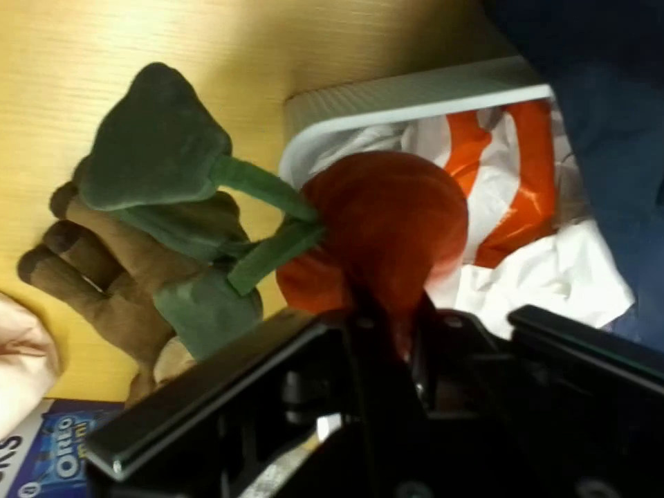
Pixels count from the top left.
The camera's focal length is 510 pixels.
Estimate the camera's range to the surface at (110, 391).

0.461 m

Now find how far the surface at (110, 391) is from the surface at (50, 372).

0.063 m

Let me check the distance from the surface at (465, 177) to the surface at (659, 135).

0.085 m

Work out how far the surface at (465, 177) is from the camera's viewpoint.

0.276 m

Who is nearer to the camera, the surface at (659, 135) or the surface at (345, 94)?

the surface at (659, 135)

